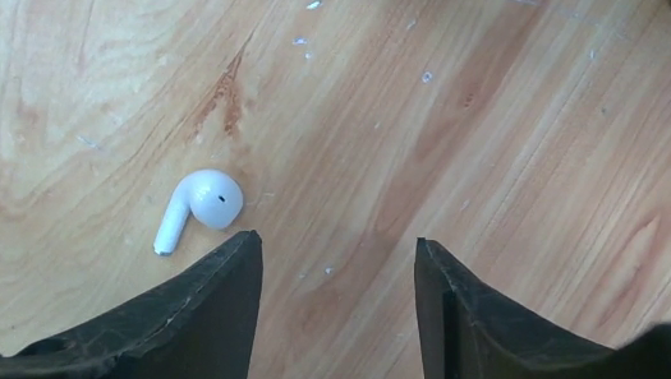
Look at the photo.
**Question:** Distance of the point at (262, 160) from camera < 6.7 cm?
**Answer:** no

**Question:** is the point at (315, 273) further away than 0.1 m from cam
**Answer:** yes

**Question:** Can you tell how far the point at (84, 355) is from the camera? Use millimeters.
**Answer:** 72

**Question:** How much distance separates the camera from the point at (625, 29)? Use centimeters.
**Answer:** 17

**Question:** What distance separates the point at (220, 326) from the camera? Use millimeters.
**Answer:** 106

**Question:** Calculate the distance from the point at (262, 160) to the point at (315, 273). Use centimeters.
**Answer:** 4

